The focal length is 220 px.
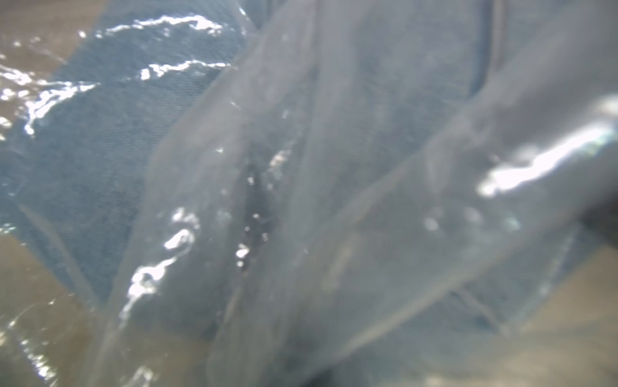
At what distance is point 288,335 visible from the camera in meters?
0.129

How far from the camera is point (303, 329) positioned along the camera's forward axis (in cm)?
13.0

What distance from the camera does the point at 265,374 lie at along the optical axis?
0.125 meters

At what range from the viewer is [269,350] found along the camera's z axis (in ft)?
0.423
